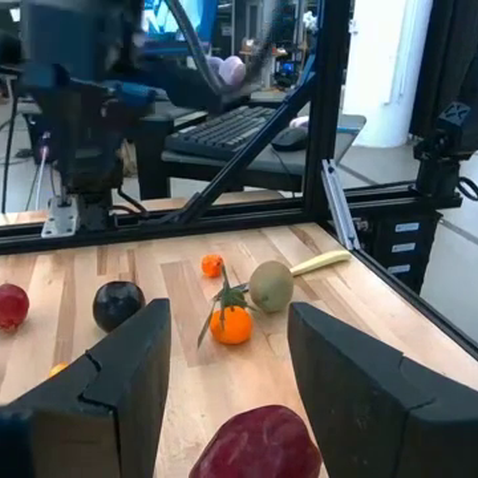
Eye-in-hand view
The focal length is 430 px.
If I poke the right side of the maroon fruit at pixel 5,304, as seen in the image, does it move closer to the brown kiwi-like fruit at pixel 271,280? Answer: No.
To push the brown kiwi-like fruit at pixel 271,280 toward the maroon fruit at pixel 5,304, should I put my hand on the right or left side of the brown kiwi-like fruit at pixel 271,280, as seen from the camera? Answer: Right.
